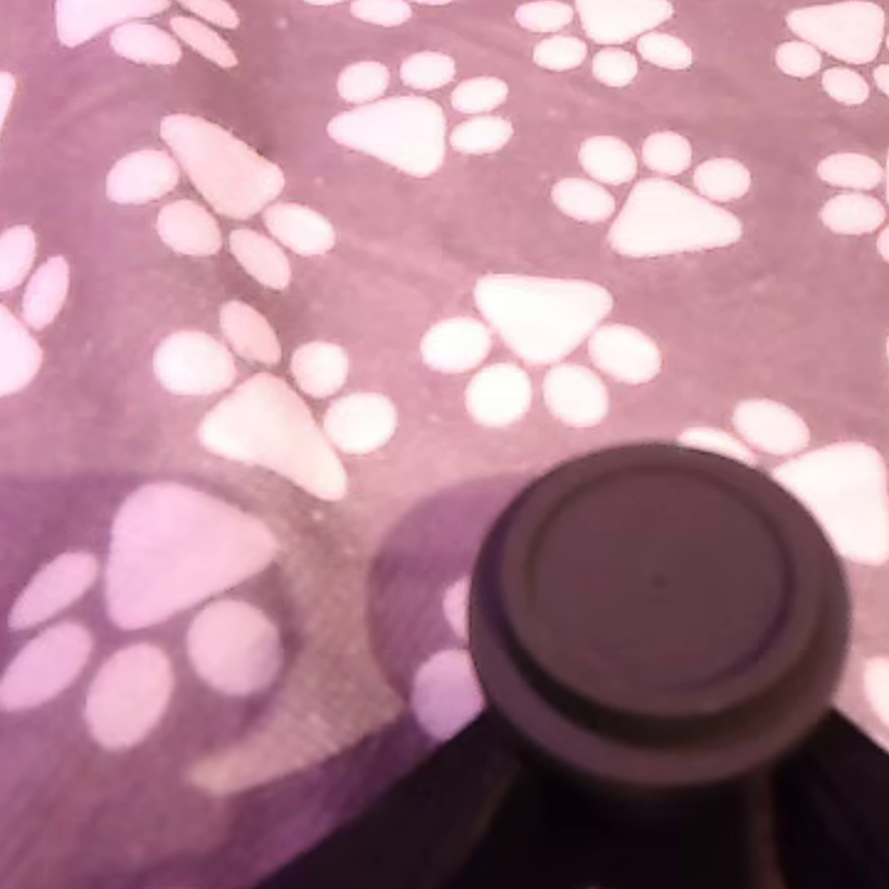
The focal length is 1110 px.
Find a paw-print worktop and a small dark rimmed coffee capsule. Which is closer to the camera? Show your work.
Paw-print worktop: pixel (554, 156), depth ≈ 19.3 cm
Small dark rimmed coffee capsule: pixel (655, 608), depth ≈ 9.5 cm
Comparison: 9.5 < 19.3
Closer: small dark rimmed coffee capsule
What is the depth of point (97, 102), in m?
0.18
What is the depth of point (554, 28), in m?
0.21
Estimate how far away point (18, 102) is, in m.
0.18
